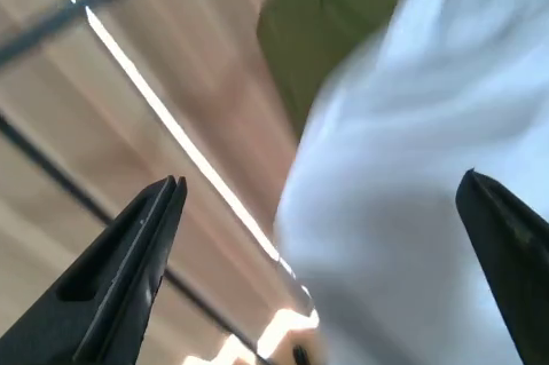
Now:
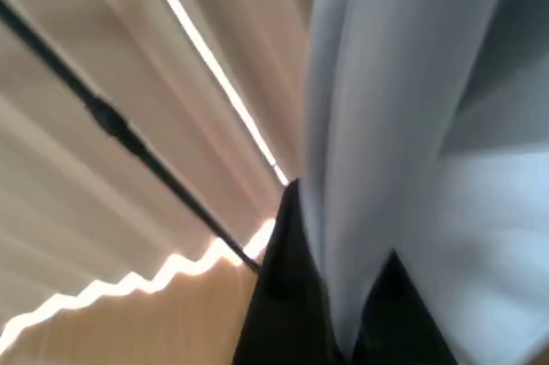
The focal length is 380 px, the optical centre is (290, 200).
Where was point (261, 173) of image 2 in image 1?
[264, 266]
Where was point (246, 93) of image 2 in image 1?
[247, 201]
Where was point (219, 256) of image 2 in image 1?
[235, 357]
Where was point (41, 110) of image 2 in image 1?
[69, 235]
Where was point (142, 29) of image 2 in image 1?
[156, 160]
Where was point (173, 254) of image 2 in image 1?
[189, 356]
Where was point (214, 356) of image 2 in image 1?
out of view
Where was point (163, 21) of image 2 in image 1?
[173, 152]
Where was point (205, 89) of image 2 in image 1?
[211, 202]
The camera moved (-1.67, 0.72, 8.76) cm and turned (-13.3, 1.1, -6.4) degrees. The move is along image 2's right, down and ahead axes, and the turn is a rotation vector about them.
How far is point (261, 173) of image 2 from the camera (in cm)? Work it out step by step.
In image 1: (264, 266)
Lens distortion: small
Corrected for the turn = (264, 266) rotated by (13.3, -1.1, 6.4) degrees = (255, 174)
Disparity in x = 255 − 261 = -6 px, too small to triangulate
Estimated depth ≈ 105.0 cm
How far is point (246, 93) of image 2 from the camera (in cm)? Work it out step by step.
In image 1: (247, 201)
Lens distortion: small
Corrected for the turn = (247, 201) rotated by (13.3, -1.1, 6.4) degrees = (243, 106)
Disparity in y = 106 − 93 = 13 px
Pixels from centre = 106 − 200 = -94 px
Depth = (focal length × move down − pixels from centre × move ahead) ÷ disparity = (380 × 0.72 − (-94) × 8.76) ÷ 13 = (273.6 − (-823.44)) ÷ 13 = 1097.04 ÷ 13 = 84.4 cm
